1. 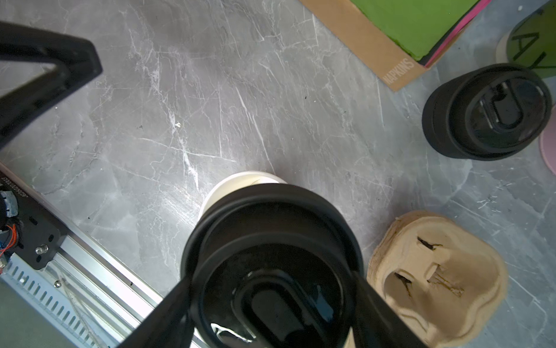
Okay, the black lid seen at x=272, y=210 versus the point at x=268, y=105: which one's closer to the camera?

black lid seen at x=272, y=210

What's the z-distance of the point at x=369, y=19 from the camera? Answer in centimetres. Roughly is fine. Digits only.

19

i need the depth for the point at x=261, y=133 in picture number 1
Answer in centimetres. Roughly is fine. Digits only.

26

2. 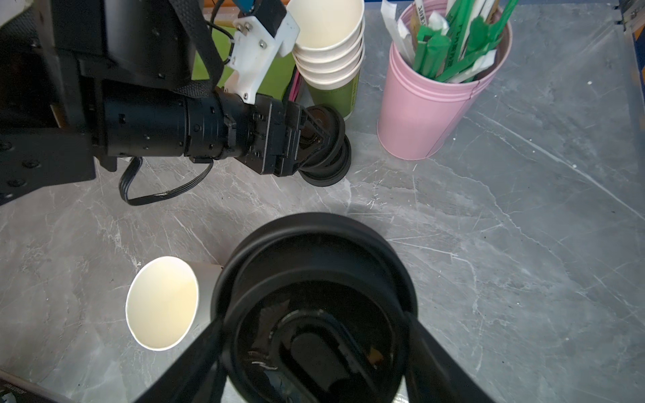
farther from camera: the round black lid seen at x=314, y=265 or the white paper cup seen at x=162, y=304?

white paper cup

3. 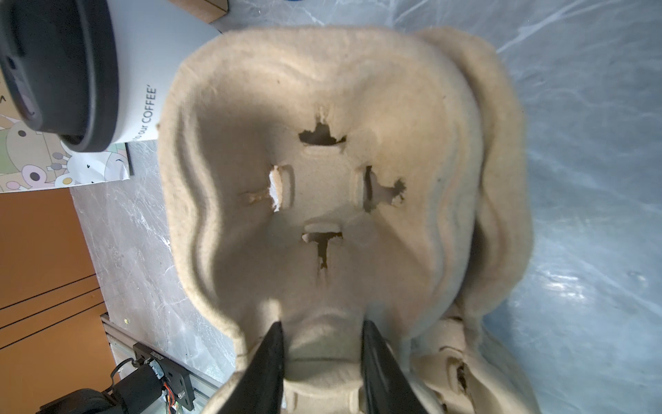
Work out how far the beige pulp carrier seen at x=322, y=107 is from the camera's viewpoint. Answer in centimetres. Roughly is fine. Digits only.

8

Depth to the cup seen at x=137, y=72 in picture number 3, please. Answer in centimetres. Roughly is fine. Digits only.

11

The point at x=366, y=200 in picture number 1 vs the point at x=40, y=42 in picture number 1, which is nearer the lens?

point at x=40, y=42 in picture number 1

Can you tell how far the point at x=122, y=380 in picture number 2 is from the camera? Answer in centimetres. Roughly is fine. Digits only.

34

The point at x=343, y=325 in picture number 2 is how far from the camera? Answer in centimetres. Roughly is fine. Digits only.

8

